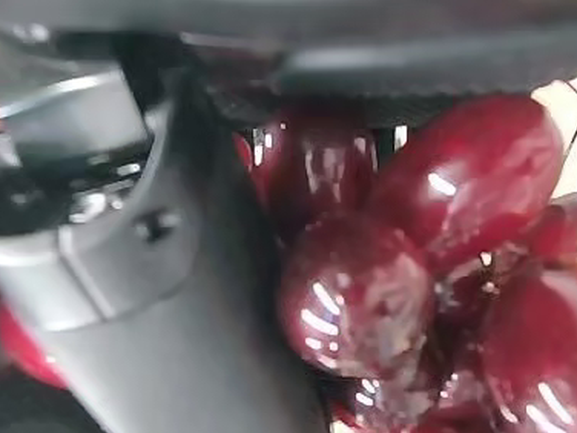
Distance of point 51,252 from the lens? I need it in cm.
5.0 centimetres

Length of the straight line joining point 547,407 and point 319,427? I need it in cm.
3.6 centimetres

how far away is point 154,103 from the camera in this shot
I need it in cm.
5.5 centimetres

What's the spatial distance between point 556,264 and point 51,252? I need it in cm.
7.7 centimetres

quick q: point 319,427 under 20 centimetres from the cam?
yep

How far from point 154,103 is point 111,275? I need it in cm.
2.0 centimetres

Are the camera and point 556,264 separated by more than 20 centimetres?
nope

